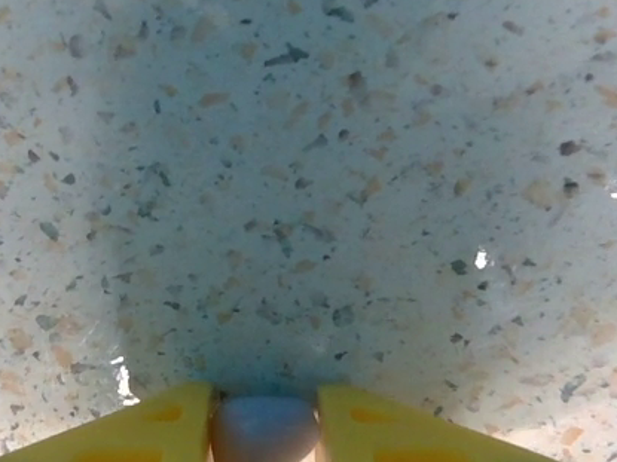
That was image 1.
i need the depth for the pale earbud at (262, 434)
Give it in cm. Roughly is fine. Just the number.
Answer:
9
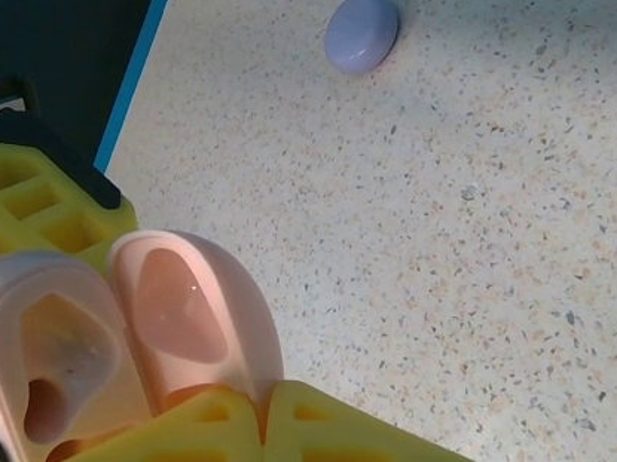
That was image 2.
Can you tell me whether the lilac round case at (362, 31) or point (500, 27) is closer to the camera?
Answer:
point (500, 27)
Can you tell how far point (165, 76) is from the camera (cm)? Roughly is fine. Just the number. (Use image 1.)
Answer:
7
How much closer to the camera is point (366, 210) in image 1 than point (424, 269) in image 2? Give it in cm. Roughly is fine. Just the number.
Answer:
21
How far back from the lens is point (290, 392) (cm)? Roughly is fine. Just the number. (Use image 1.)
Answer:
9
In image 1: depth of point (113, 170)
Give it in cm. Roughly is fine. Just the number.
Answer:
8
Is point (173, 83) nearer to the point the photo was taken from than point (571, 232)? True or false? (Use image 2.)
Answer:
False
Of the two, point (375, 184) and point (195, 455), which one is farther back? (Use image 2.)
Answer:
point (375, 184)
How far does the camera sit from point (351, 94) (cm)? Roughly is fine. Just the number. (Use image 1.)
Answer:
7
